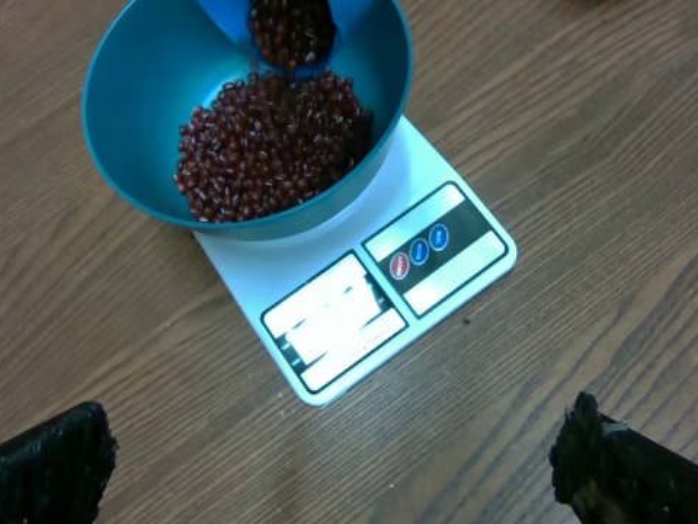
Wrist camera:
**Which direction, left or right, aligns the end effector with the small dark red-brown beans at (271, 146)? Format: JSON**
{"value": "left"}

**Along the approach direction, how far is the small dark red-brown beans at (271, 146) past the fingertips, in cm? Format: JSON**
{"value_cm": 20.0}

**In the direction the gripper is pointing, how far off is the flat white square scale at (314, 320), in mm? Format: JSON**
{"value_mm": 159}

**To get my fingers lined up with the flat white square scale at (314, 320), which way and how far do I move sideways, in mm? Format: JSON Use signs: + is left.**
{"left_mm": 16}

